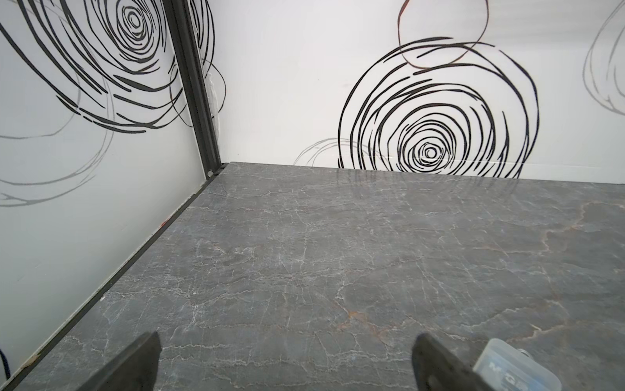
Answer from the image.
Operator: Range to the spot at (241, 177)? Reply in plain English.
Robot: Approximately 469 mm.
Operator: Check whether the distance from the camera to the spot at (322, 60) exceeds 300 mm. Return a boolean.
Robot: True
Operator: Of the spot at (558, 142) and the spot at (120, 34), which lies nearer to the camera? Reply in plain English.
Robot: The spot at (120, 34) is closer.
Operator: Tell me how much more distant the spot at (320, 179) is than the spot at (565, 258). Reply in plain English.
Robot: 148 mm.
